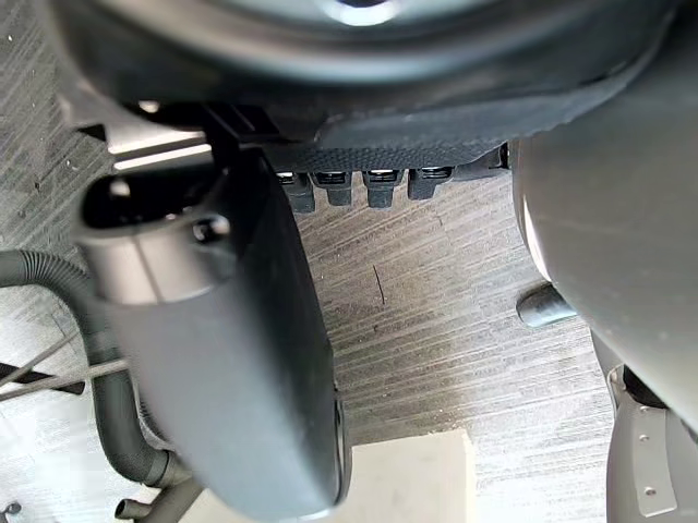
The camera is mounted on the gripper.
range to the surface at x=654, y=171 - 6.0 cm
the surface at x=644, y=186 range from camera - 6.2 cm
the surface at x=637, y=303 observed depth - 6.5 cm
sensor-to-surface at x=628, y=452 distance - 28.1 cm
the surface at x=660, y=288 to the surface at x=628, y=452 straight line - 32.4 cm
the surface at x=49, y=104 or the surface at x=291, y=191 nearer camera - the surface at x=291, y=191
